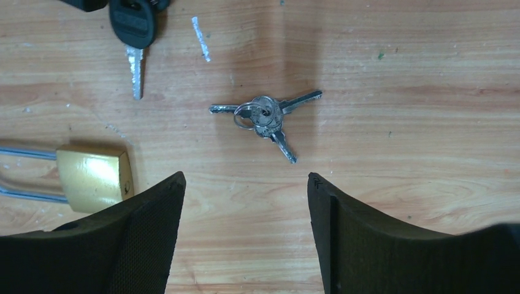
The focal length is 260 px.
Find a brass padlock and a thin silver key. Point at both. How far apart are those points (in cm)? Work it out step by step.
Brass padlock: pixel (94, 171), depth ≈ 18.4 cm
Thin silver key: pixel (134, 53), depth ≈ 15.7 cm
Offset in the image plane ≈ 8.4 cm
Depth offset = 18.4 - 15.7 = 2.7 cm
Distance = sqrt(offset in the image plane^2 + depth offset^2) = sqrt(8.4^2 + 2.7^2) = 8.8 cm
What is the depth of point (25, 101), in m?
0.18
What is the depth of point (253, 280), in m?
0.26
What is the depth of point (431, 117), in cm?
17.6
